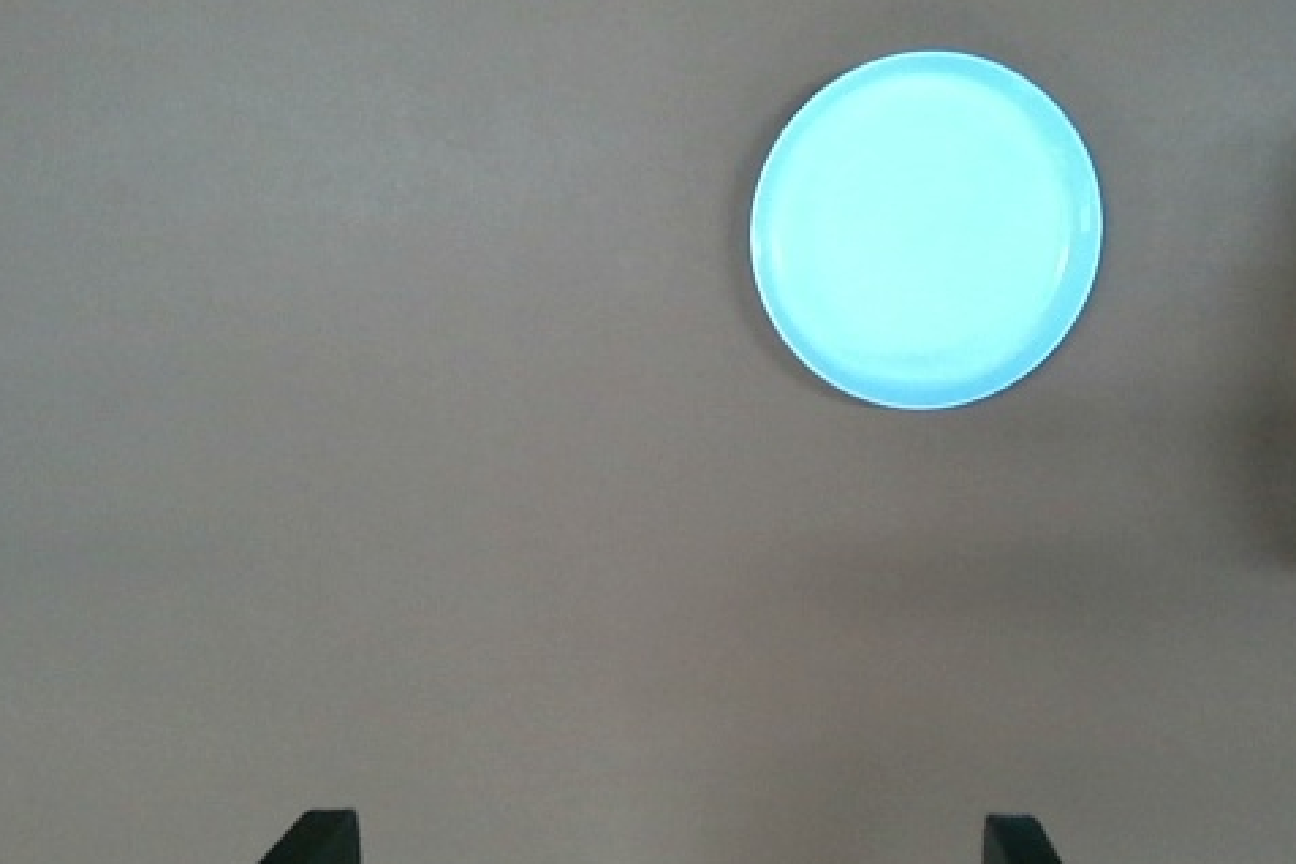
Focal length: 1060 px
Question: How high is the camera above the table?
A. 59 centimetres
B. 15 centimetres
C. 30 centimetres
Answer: A. 59 centimetres

